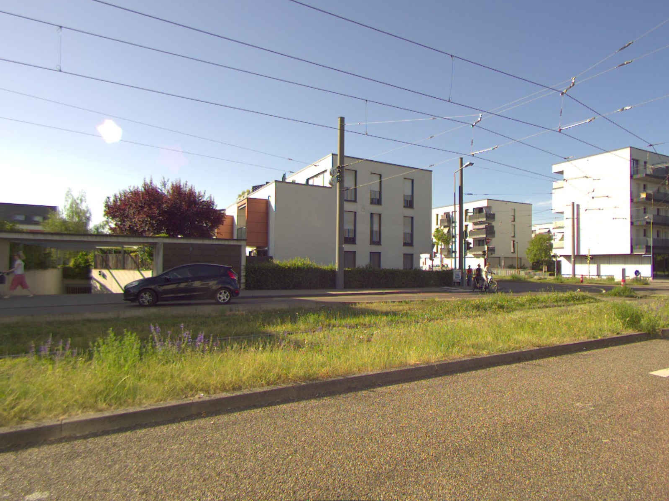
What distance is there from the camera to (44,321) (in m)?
10.1

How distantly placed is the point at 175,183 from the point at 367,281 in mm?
14817

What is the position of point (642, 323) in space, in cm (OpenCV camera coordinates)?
(613, 139, 797)

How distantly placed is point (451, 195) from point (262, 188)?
551 inches

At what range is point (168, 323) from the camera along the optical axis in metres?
9.32

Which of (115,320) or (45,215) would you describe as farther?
(45,215)

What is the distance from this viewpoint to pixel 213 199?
94.6ft

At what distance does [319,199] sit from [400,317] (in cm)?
1874

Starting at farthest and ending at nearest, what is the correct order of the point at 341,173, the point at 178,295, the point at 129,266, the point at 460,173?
the point at 460,173, the point at 129,266, the point at 341,173, the point at 178,295

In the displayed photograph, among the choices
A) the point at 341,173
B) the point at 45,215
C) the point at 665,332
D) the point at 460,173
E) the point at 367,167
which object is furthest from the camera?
the point at 45,215

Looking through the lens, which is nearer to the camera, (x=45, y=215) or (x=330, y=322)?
(x=330, y=322)

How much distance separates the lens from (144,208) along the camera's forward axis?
87.5 feet

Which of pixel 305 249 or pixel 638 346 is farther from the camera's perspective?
pixel 305 249

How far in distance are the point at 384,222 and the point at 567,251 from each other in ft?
140

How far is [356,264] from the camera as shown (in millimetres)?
25717

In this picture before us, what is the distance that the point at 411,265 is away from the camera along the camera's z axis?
93.3 ft

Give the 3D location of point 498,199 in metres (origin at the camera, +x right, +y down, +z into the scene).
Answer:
(30.64, -9.11, 75.85)

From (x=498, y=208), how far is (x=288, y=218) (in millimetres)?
59109

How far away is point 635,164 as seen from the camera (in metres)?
53.0

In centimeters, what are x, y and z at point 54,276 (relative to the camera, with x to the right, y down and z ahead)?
(-2225, 195, 3343)

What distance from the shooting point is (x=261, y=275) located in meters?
22.4

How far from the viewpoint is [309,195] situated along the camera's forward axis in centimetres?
2828

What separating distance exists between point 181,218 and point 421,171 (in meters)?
18.7
